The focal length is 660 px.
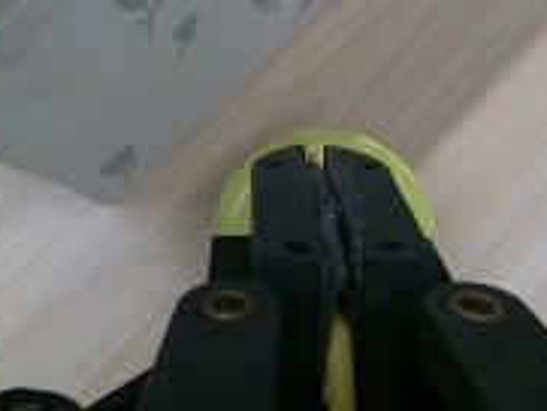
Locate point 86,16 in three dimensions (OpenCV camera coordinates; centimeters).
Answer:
(-5.2, -5.3, 17.9)

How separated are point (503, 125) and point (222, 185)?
0.138 metres

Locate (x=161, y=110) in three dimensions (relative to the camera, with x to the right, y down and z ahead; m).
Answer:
(-0.047, -0.040, 0.271)

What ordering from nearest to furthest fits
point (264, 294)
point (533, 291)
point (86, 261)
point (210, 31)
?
point (264, 294) < point (210, 31) < point (533, 291) < point (86, 261)

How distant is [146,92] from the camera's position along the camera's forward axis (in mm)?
247

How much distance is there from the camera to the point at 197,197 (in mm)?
324

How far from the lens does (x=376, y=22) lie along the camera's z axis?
1.066ft

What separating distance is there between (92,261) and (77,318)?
29 mm

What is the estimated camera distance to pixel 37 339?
32.4 centimetres

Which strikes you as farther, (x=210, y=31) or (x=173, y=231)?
(x=173, y=231)

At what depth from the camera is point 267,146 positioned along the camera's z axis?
1.060 ft

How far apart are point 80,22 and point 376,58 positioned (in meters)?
0.180

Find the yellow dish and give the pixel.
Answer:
(358,137)

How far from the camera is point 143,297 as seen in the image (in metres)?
0.321

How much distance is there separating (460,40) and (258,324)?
280mm

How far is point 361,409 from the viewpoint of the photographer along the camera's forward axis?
0.088 m

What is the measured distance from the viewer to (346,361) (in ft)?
0.280

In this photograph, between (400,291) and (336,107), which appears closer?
(400,291)
